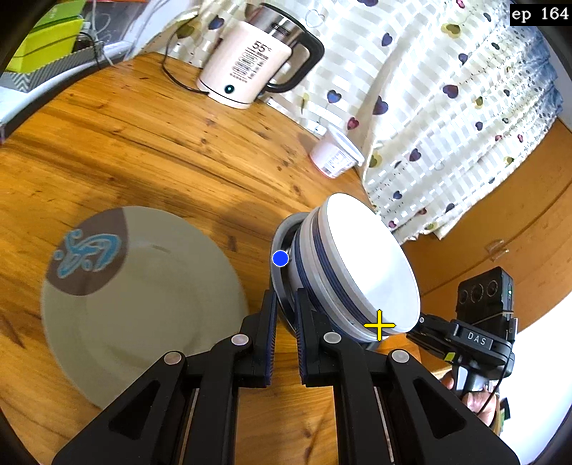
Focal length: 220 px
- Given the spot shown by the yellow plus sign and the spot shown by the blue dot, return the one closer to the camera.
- The spot shown by the yellow plus sign
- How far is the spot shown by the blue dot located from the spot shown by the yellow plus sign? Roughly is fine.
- Approx. 73 mm
